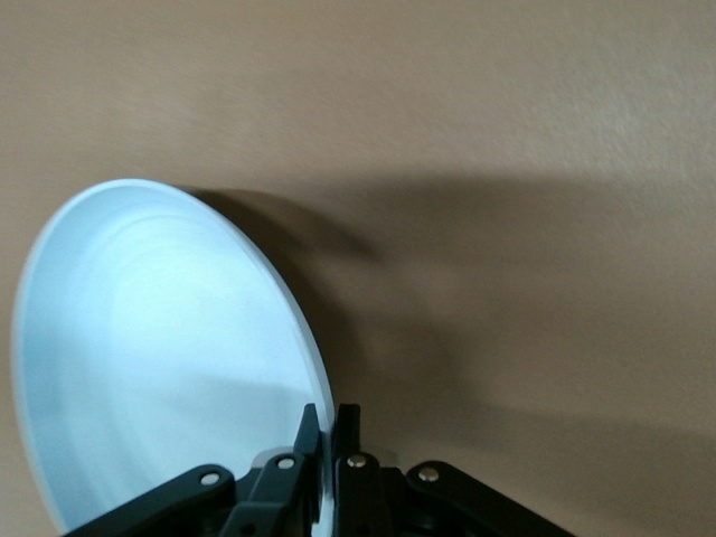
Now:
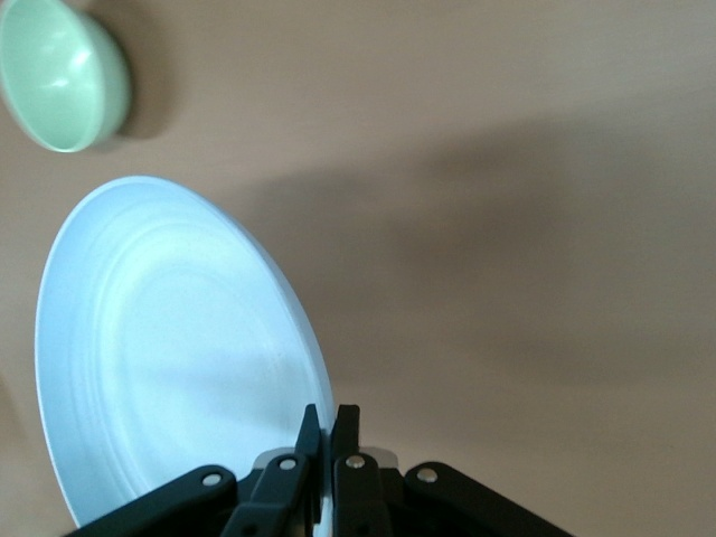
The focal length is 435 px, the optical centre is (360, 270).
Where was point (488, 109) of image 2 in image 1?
out of view
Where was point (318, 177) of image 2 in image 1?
out of view
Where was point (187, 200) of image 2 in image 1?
moved
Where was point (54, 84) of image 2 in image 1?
out of view
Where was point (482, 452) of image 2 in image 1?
[23, 485]
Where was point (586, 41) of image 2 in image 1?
out of view
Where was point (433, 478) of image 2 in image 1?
on the gripper
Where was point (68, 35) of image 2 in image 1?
out of view
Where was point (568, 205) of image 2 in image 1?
[118, 151]
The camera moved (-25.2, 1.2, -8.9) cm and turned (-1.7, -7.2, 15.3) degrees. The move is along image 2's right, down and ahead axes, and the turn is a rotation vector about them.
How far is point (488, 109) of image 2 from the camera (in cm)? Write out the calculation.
In image 1: out of view, so can't triangulate
Depth: about 31.0 cm
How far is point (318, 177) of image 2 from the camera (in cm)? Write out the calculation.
In image 1: out of view, so can't triangulate
Depth: about 37.9 cm
